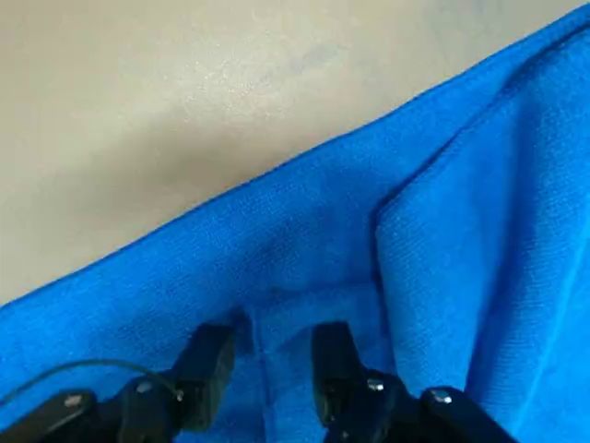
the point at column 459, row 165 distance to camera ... 0.161 metres
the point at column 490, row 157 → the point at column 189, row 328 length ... 0.158 metres
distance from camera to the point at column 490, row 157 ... 0.163 metres
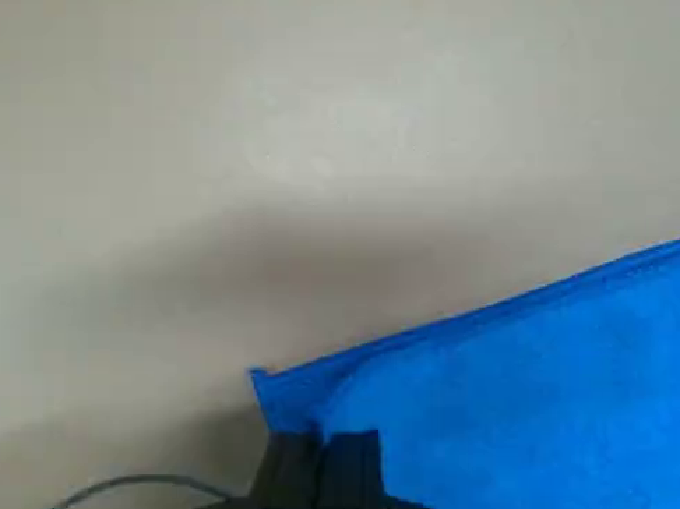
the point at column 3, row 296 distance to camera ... 0.198 metres
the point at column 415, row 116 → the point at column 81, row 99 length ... 0.116 metres
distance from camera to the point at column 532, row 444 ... 0.193 metres
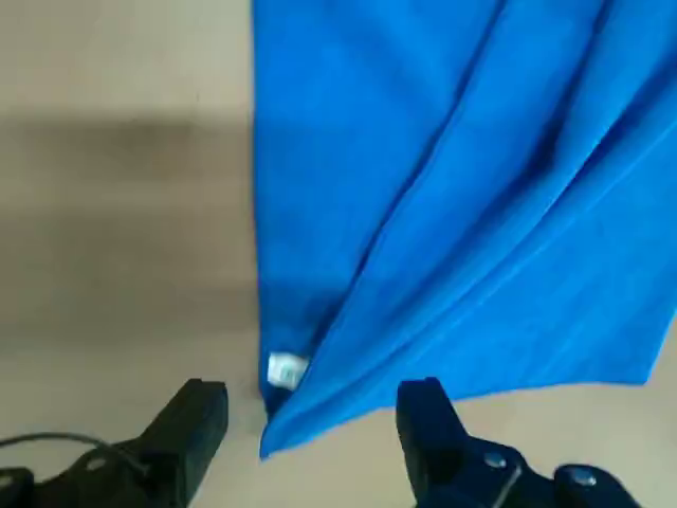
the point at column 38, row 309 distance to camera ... 0.223 metres
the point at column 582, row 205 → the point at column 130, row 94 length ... 0.282 metres
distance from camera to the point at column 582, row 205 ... 0.279 metres
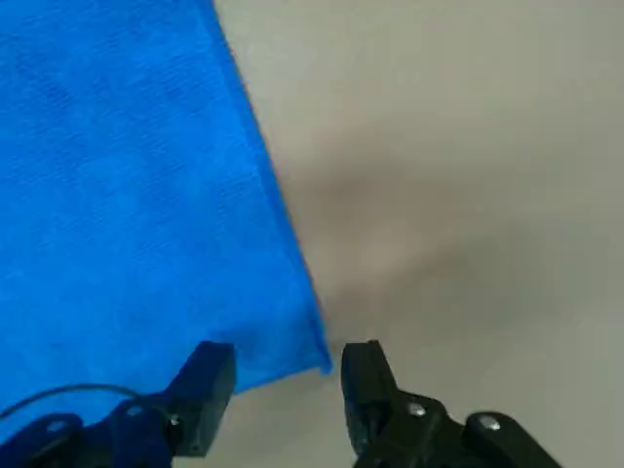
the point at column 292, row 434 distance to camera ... 0.199 metres
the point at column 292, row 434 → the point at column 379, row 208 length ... 0.129 metres
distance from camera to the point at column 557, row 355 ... 0.189 metres
